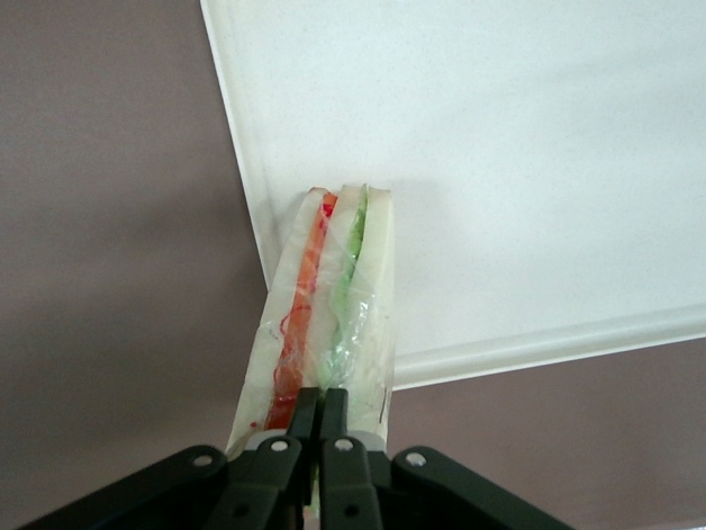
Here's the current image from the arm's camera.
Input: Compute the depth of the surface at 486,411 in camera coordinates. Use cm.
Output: about 30.8 cm
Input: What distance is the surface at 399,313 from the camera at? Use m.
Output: about 0.281 m
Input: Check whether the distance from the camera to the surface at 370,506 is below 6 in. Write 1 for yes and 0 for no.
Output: 1
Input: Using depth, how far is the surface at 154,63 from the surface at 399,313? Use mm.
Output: about 199 mm
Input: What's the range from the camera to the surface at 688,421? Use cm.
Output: about 32.0 cm
